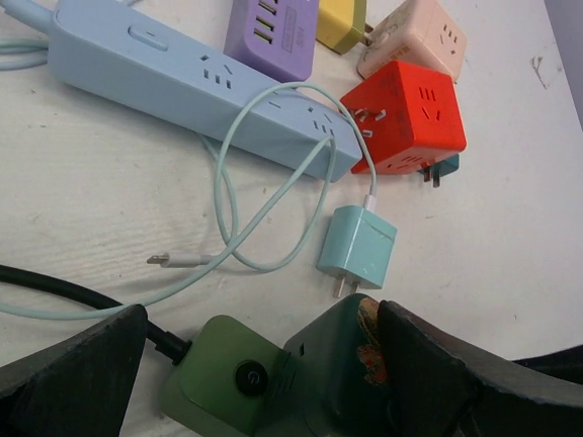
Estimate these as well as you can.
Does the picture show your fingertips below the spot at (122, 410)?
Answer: no
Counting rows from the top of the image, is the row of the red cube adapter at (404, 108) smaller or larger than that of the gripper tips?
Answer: smaller
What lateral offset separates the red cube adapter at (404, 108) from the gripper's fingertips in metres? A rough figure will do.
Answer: 0.09 m right
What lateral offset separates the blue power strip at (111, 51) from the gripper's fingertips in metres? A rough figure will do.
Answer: 0.07 m left
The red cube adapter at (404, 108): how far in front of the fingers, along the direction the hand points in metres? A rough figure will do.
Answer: about 0.15 m
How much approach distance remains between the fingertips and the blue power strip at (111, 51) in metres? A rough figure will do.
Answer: about 0.10 m
